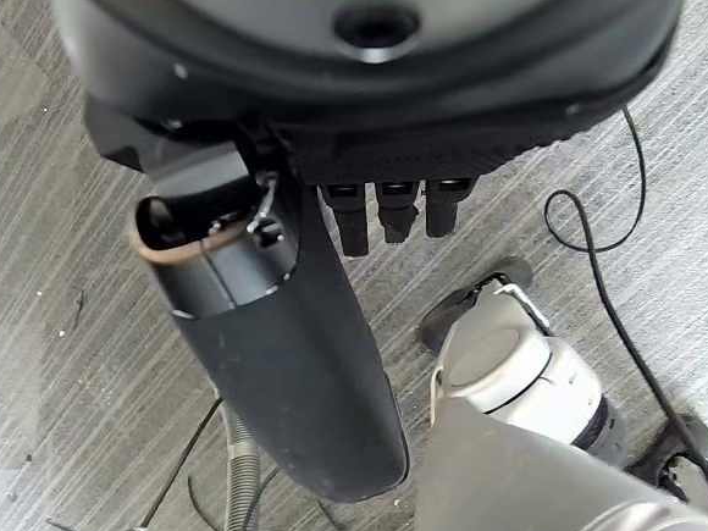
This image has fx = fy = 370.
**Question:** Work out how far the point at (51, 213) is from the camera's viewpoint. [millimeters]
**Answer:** 824

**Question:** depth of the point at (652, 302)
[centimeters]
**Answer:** 52.7

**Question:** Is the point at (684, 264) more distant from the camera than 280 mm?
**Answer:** Yes.

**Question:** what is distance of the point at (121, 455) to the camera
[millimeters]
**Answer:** 778

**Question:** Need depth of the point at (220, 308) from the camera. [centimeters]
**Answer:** 6.7

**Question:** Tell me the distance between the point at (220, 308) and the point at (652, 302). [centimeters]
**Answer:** 64.6

